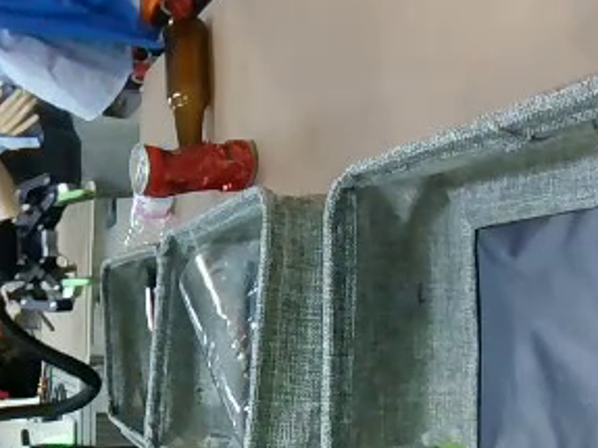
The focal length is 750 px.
What is the distance between the camera and the spot at pixel x=446, y=140 (inches)?
13.5in.
The spot at pixel x=119, y=413 — depth (inches)?
38.2in.
From the camera, how far is the spot at pixel x=555, y=171 (inches)?
14.5in.
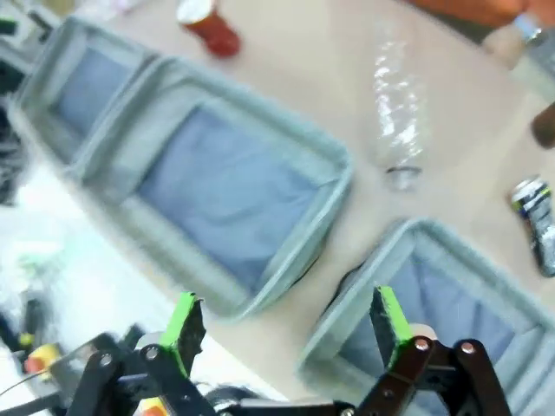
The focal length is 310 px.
What is the distance between the camera and the spot at pixel x=439, y=52 (inches)?
15.1in.
The spot at pixel x=51, y=272 — depth (inches)?
24.3in.
From the camera, how far is the spot at pixel x=36, y=174 (inches)?
26.2in.
